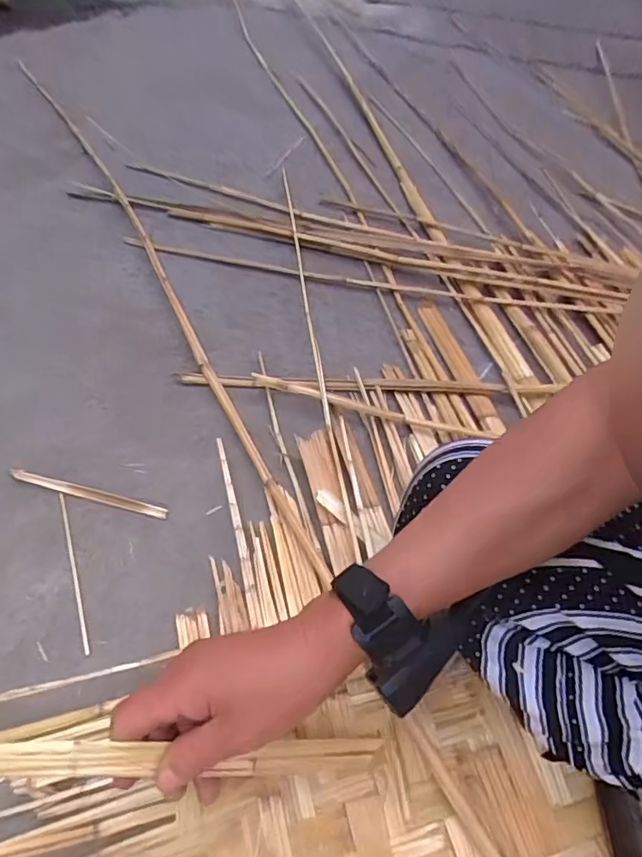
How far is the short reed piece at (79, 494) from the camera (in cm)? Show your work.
Endpoints: (10, 473), (167, 514)
Physical size ≈ 15.4 cm
Size in pixels = sqrt((167 - 10)^2 + (514 - 473)^2) = 162 px
Focal length ≈ 560 px
Distance from the camera = focal length * physical size / size in pixels = 560 * 15.4 / 162 = 53.2 cm
